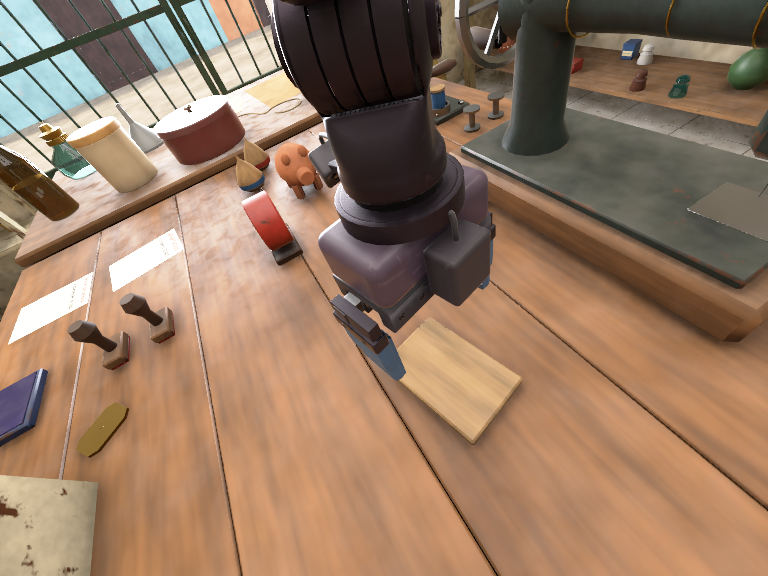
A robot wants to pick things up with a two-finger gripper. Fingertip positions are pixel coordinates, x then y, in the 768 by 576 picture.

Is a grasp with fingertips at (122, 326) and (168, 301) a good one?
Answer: Yes

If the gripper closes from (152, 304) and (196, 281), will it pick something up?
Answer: No

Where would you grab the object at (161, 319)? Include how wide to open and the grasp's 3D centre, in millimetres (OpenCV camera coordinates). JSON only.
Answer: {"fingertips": [[129, 320], [161, 303]], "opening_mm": 47, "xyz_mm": [-338, 34, 462]}

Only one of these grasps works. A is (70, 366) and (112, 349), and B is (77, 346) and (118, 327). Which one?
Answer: B

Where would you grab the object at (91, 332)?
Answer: [[80, 347], [113, 328]]

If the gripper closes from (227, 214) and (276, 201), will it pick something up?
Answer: No

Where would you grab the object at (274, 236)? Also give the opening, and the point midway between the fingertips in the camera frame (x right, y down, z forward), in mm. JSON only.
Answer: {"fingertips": [[248, 229], [285, 210]], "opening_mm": 61, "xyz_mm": [-177, -103, 494]}

